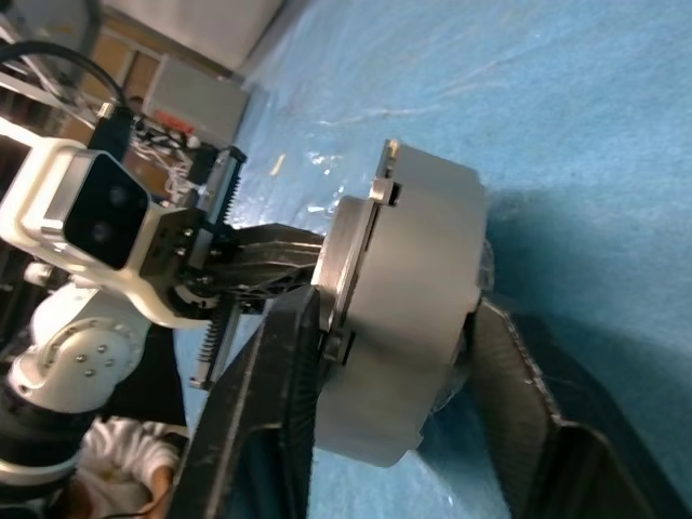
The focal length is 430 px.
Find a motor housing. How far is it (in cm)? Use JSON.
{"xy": [417, 324], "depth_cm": 8.8}
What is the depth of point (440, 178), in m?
0.10
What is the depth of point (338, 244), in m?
0.10
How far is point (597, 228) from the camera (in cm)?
11.1
